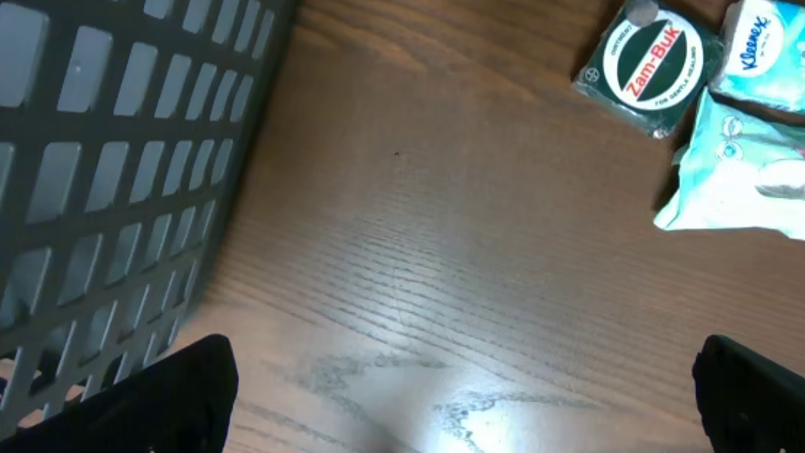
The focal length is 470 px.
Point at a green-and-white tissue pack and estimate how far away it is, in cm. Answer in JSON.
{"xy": [798, 48], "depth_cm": 25.7}
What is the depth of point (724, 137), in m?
0.265
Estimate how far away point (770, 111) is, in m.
0.285
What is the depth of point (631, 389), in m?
0.309
